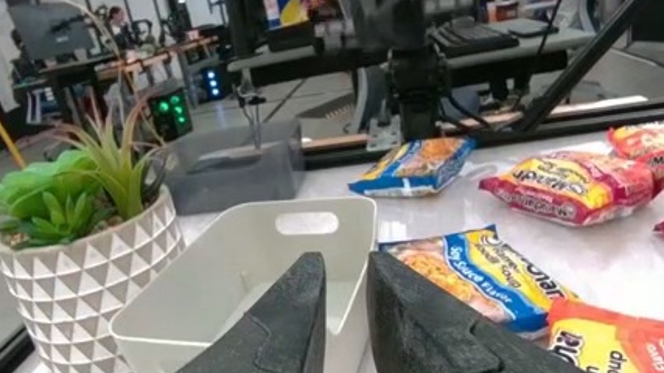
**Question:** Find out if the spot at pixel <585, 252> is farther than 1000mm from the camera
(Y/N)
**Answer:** N.

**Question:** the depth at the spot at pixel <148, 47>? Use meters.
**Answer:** Roughly 5.086m from the viewpoint.

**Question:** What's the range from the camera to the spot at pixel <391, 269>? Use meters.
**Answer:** 0.097m from the camera.

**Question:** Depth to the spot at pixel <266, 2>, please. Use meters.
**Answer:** 1.271m or so.

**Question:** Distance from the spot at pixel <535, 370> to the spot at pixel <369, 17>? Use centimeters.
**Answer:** Around 49.3cm, point to point.

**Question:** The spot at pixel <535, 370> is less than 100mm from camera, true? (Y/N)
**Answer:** Y.

